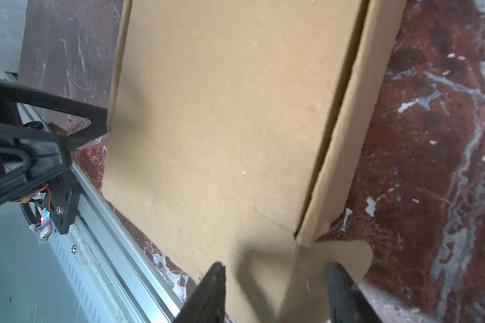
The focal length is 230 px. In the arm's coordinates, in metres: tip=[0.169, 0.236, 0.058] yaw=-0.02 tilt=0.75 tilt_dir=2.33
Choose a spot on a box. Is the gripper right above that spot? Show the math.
Box: pixel (259, 26)
Where the gripper would land: (270, 273)
Gap right in the picture ≈ -0.002 m
Gap up in the picture ≈ 0.094 m
Picture right, in the arm's axes = (cos(yaw), sin(yaw)) = (cos(-0.02), sin(-0.02)) = (1.000, -0.020)
Picture up, in the arm's axes = (-sin(yaw), cos(yaw)) = (0.020, 1.000)
Move = gap right · picture right + gap up · picture up = -0.002 · (1.000, -0.020) + 0.094 · (0.020, 1.000) = (0.000, 0.094) m
Target = tip + move = (0.169, 0.236) + (0.000, 0.094) = (0.169, 0.330) m
Distance to move = √(0.000² + 0.094²) = 0.094 m
Lined up (within 0.02 m)? 0.094 ≥ 0.02, so no
